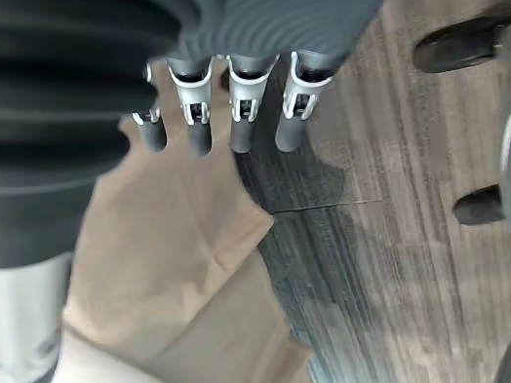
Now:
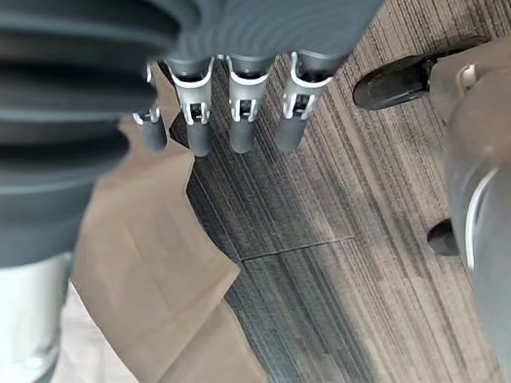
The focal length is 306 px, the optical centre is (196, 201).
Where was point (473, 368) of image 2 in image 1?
[470, 326]
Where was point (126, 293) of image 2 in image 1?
[176, 233]
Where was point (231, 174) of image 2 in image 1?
[267, 128]
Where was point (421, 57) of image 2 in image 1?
[490, 22]
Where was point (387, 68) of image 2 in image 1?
[453, 30]
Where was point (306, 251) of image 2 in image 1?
[330, 210]
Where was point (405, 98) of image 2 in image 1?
[466, 64]
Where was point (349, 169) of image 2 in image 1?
[392, 132]
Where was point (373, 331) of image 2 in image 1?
[382, 287]
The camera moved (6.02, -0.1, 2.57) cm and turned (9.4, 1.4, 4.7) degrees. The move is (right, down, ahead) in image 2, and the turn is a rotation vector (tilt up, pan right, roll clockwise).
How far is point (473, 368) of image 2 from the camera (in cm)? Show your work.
In image 1: (470, 326)
Lens distortion: small
With the camera's turn undone = (470, 326) rotated by (-9.4, -1.4, -4.7) degrees = (489, 361)
Parallax in x = 489 - 473 = 16 px
Pixels from centre = 489 - 196 = 293 px
Depth = (focal length × move right - pixels from centre × move ahead) / parallax = (306 × 6.02 - 293 × 2.57) / 16 = (1842.12 - 753.01) / 16 = 1089.11 / 16 = 68.1 cm
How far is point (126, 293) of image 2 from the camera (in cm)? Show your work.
In image 1: (176, 233)
Lens distortion: small
With the camera's turn undone = (176, 233) rotated by (-9.4, -1.4, -4.7) degrees = (173, 287)
Parallax in x = 173 - 126 = 47 px
Pixels from centre = 173 - 196 = -23 px
Depth = (focal length × move right - pixels from centre × move ahead) / parallax = (306 × 6.02 - (-23) × 2.57) / 47 = (1842.12 - (-59.11)) / 47 = 1901.23 / 47 = 40.5 cm
